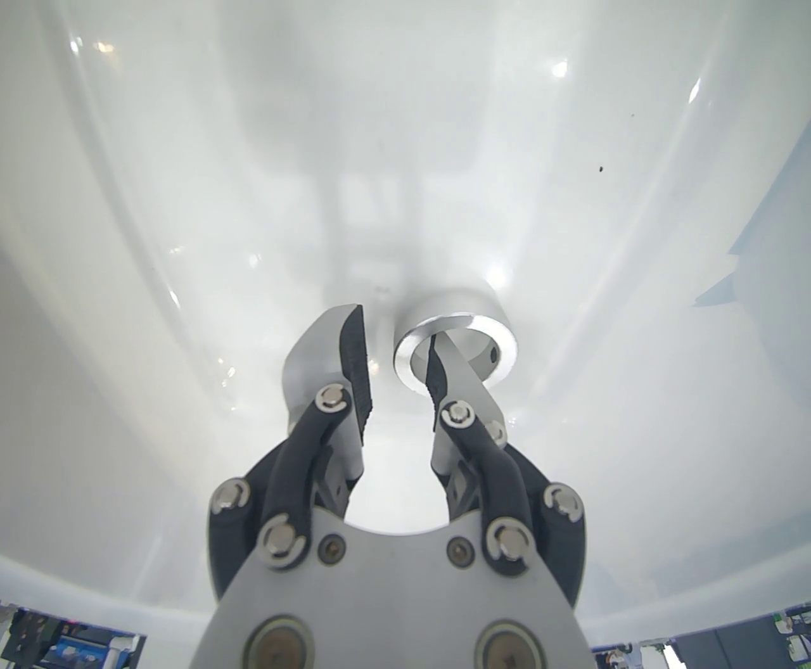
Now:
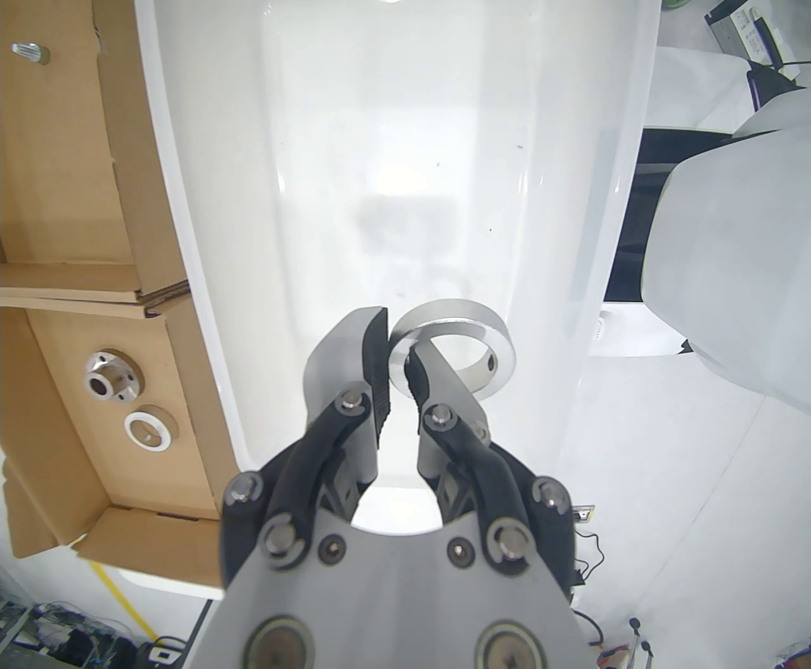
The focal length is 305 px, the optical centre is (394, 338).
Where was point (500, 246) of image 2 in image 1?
[608, 213]
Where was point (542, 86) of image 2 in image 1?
out of view
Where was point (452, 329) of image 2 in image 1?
moved
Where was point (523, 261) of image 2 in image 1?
[643, 248]
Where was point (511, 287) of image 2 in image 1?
[600, 295]
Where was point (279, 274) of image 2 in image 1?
[121, 242]
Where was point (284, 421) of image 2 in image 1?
[205, 447]
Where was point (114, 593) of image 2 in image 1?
hidden
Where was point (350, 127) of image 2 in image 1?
out of view
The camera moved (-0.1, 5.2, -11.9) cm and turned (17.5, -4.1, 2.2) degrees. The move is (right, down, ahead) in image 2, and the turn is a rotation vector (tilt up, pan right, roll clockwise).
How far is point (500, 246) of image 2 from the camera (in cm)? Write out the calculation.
In image 1: (608, 213)
Lens distortion: too large to triangulate
Estimated depth ≈ 21.7 cm
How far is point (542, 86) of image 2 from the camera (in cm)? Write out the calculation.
In image 1: out of view, so can't triangulate
Estimated depth ≈ 17.8 cm
